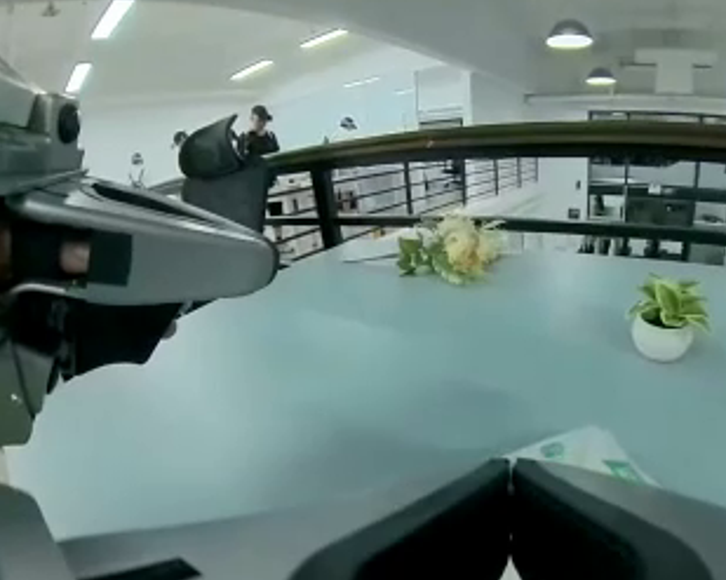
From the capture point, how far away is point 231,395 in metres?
0.390

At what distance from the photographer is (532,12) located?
12.962 feet

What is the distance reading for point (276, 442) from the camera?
0.999 ft

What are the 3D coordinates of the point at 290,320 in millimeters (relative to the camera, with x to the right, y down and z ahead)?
(-105, 43, 541)

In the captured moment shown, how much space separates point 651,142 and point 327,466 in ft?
2.393

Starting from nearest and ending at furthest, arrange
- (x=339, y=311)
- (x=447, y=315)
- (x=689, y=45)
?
(x=447, y=315), (x=339, y=311), (x=689, y=45)

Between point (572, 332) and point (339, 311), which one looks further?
point (339, 311)

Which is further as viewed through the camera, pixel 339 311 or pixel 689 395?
pixel 339 311

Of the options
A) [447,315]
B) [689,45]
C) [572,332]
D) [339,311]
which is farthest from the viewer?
[689,45]

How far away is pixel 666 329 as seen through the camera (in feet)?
0.788

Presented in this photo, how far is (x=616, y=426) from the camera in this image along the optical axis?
21.0 centimetres

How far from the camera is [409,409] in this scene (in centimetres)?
30.2

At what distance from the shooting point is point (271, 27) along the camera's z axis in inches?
177.97

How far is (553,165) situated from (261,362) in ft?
20.920

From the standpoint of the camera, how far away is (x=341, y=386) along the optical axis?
0.361 metres

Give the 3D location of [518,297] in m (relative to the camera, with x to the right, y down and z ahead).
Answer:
(0.212, 0.010, 0.463)

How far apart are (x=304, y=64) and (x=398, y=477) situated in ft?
21.385

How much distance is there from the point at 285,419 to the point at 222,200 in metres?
1.032

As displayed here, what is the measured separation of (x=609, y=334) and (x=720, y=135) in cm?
50.6

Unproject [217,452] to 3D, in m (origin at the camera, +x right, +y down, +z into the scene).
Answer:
(-0.132, 0.134, 0.309)

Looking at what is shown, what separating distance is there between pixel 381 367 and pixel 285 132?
6.196m

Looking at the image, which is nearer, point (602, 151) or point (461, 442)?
point (461, 442)

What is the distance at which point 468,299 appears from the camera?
0.487 metres
